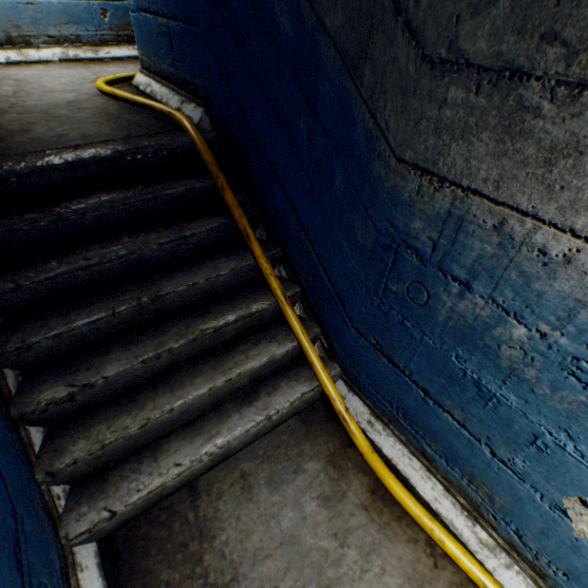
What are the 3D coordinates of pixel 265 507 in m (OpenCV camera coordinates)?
(-0.16, 1.15, 1.82)

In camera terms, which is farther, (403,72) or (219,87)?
(219,87)

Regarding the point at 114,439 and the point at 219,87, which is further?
the point at 219,87

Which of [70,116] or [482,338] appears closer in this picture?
[482,338]

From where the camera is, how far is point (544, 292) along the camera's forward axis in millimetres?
1110

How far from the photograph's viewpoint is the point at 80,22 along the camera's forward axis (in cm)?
418

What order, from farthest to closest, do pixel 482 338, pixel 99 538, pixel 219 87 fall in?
pixel 219 87, pixel 99 538, pixel 482 338

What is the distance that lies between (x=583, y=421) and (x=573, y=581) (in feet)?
2.65

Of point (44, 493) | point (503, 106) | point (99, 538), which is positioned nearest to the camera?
point (503, 106)

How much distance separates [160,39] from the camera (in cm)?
270

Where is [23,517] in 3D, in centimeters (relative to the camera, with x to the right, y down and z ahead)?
(-102, 85, 123)

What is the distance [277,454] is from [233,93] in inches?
88.9

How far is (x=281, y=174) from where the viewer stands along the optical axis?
2.03 meters

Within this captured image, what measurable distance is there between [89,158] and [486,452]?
2.64 meters

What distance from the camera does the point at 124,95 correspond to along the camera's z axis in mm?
2855

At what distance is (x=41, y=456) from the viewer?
1.56 metres

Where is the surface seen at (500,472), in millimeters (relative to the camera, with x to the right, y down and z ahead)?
(901, 780, 1516)

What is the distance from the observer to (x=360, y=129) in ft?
4.75

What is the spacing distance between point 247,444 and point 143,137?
2.16 meters

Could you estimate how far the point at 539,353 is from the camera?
1.19 m

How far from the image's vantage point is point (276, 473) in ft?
6.41

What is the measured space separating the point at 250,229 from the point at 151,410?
1.24m

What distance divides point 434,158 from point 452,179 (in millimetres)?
102
